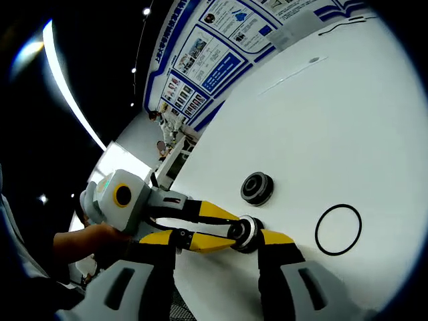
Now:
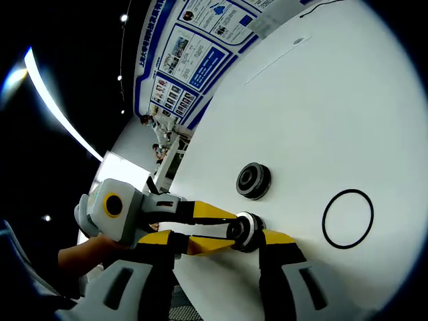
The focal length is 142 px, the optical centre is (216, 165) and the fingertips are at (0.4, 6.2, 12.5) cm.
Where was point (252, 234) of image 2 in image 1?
[251, 235]
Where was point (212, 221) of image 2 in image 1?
[216, 221]
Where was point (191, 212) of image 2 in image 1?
[197, 210]
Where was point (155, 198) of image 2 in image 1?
[162, 194]
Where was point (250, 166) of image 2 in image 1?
[255, 174]
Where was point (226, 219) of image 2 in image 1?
[229, 220]
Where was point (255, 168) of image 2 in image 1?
[260, 177]
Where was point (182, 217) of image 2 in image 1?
[188, 215]
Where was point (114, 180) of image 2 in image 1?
[125, 171]
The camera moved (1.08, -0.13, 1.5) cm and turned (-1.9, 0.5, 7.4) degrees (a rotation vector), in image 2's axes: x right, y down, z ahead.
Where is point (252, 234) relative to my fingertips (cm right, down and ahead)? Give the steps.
Match in image 1: (251, 235)
Lens distortion: too large to triangulate
Depth ≈ 11.7 cm
Right of the camera ≈ 3.2 cm
Down from the camera ≈ 6.3 cm
Offset = (right, down, depth) - fingertips = (3.2, 6.3, 11.7) - (0.4, 6.2, 12.5) = (2.8, 0.1, -0.8) cm
Between the fingers? maybe
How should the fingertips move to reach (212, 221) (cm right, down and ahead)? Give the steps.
Match in image 1: (216, 221)
Lens distortion: small
With the camera's turn undone = (216, 221) rotated by (1.9, -0.5, -7.4) degrees = (222, 215)
Disparity in x = 222 - 212 = 10 px
Pixels from centre = 222 - 216 = 6 px
Depth = (focal length × move right - pixels from centre × move ahead) / disparity = (142 × 1.08 - 6 × 1.5) / 10 = (153.36 - 9) / 10 = 144.36 / 10 = 14.4 cm
Right of the camera ≈ -0.4 cm
Down from the camera ≈ 6.0 cm
Offset = (right, down, depth) - fingertips = (-0.4, 6.0, 14.4) - (0.4, 6.2, 12.5) = (-0.8, -0.2, 1.9) cm
Between the fingers? no
